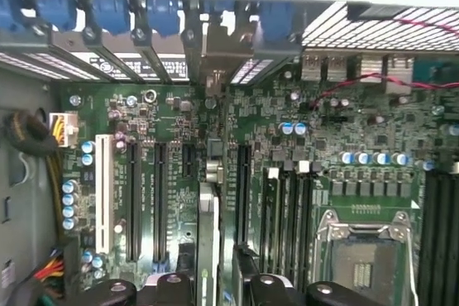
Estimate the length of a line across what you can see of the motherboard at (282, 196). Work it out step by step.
Physical size ≈ 27.3 cm
Edge pixels: (63, 222), (424, 180)
Size in pixels = √((424 − 63)² + (222 − 180)²) = 363 px
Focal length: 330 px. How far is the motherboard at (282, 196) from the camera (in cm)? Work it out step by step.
Depth = focal length × physical size / size in pixels = 330 × 27.3 / 363 = 24.8 cm
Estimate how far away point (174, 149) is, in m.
0.24
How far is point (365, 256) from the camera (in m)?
0.25
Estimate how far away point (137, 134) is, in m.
0.24
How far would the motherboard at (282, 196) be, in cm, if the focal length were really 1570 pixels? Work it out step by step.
Depth = focal length × physical size / size in pixels = 1570 × 27.3 / 363 = 118.1 cm
